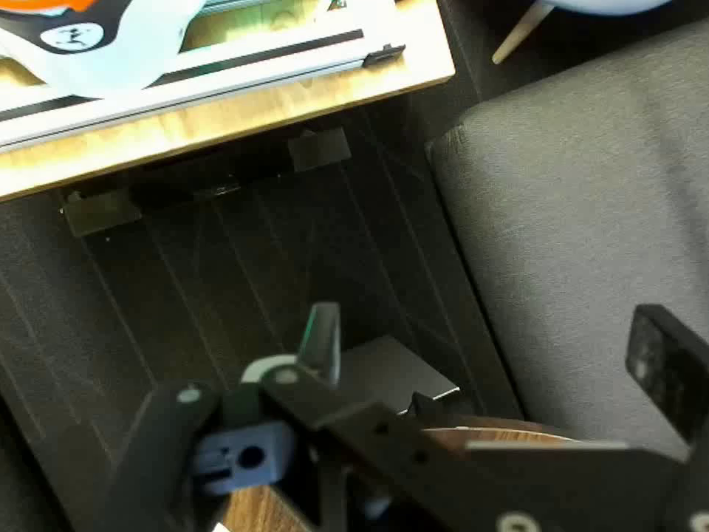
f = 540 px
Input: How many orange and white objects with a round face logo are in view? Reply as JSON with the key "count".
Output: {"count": 1}
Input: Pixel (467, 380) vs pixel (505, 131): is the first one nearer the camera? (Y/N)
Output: N.
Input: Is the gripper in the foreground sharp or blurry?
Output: Somewhat blurry
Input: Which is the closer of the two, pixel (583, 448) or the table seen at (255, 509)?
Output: Pixel (583, 448).
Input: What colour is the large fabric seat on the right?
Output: Grey
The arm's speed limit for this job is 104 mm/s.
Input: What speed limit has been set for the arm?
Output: 104 mm/s
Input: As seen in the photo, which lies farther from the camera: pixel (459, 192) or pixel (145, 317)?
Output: Pixel (145, 317).
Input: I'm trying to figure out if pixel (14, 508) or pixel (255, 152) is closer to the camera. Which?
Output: Pixel (14, 508).
